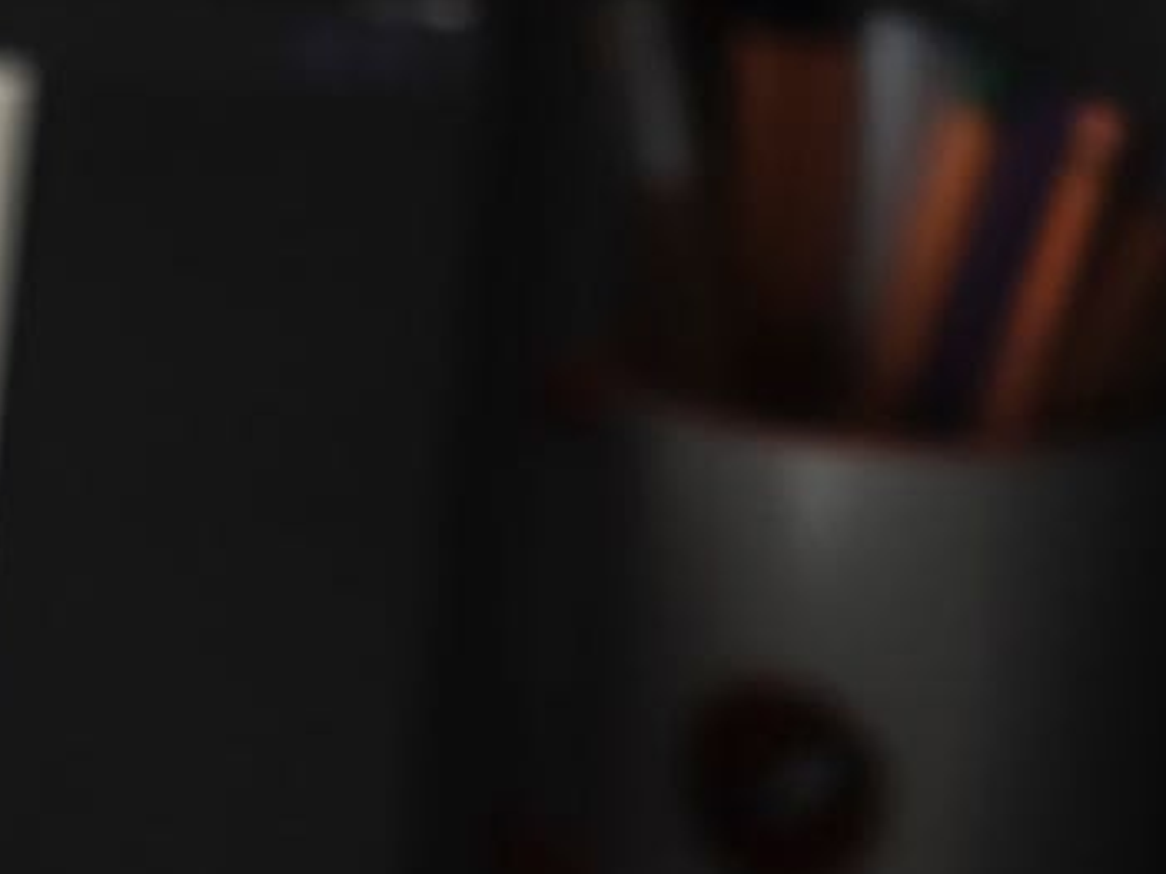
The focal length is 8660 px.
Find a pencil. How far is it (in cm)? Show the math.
Pixel: (788, 207)
Opposite edges: (788, 31), (788, 407)
Size in pixels = 407 - 31 = 376 px
Physical size ≈ 5.2 cm
Distance = focal length · physical size / size in pixels = 8660 · 5.2 / 376 = 119.8 cm
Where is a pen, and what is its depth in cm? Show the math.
Pixel: (931, 244)
Opposite edges: (878, 417), (978, 71)
Size in pixels = √((978 - 878)² + (417 - 71)²) = 360 px
Physical size ≈ 4.9 cm
Distance = focal length · physical size / size in pixels = 8660 · 4.9 / 360 = 117.9 cm
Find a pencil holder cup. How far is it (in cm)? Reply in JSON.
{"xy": [905, 762], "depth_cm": 117.7}
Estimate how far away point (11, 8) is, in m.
1.14
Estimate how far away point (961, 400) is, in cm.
117.9
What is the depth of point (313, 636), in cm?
113.2
